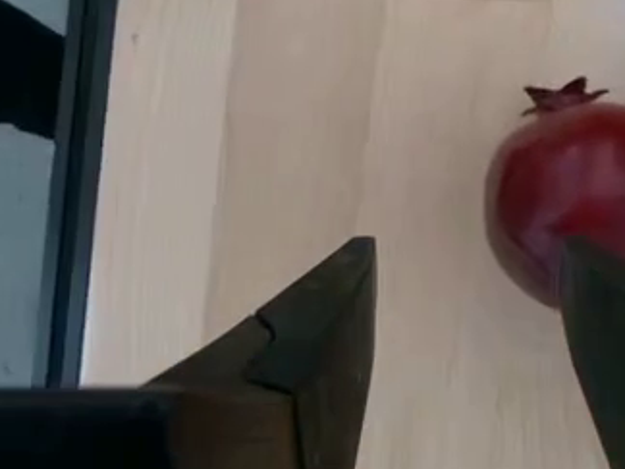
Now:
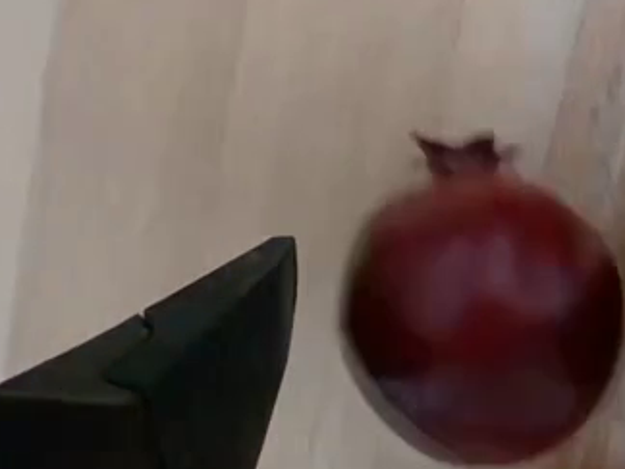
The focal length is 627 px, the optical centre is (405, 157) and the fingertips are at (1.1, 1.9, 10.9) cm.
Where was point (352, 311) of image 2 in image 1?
[498, 209]
